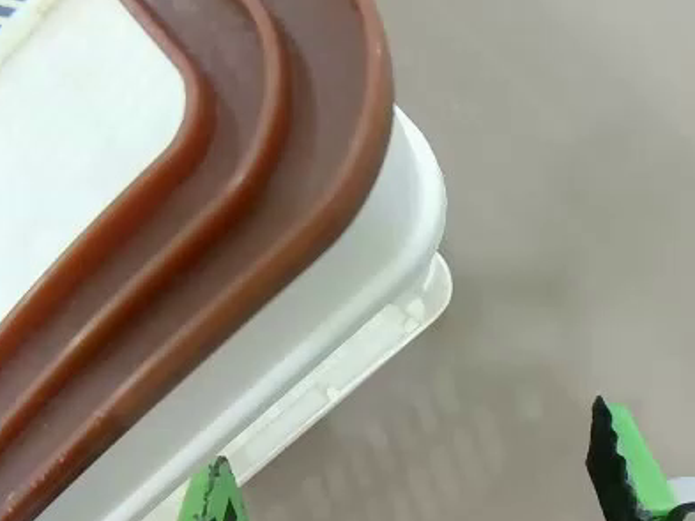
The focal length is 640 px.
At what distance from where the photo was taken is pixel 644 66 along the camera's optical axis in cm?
24.0

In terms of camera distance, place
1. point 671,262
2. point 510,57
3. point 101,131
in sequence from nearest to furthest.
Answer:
point 671,262 → point 510,57 → point 101,131

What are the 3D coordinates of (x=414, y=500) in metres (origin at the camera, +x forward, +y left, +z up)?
(0.237, -0.026, -0.094)

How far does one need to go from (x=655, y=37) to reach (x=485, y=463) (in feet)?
0.63

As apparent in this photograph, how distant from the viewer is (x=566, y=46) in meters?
0.25

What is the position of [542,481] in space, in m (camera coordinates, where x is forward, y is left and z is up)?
(0.229, -0.075, -0.085)

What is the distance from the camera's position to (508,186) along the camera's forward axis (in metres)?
0.24

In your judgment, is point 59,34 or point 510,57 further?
point 59,34

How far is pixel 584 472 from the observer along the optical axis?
22.6 cm

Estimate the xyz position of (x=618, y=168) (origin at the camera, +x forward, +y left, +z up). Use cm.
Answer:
(23.8, -10.7, 3.7)

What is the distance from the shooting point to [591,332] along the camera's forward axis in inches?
9.14

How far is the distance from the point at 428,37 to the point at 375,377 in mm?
142

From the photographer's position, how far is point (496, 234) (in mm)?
244

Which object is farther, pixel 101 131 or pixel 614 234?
pixel 101 131

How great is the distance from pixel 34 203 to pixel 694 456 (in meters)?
0.31

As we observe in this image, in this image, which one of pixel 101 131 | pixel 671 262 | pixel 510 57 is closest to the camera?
pixel 671 262

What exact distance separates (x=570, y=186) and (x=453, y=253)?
54 mm

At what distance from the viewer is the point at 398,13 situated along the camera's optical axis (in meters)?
0.26

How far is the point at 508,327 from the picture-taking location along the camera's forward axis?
0.783 ft

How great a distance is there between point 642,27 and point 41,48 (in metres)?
0.29

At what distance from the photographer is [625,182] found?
237 millimetres

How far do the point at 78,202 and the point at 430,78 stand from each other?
0.17 m
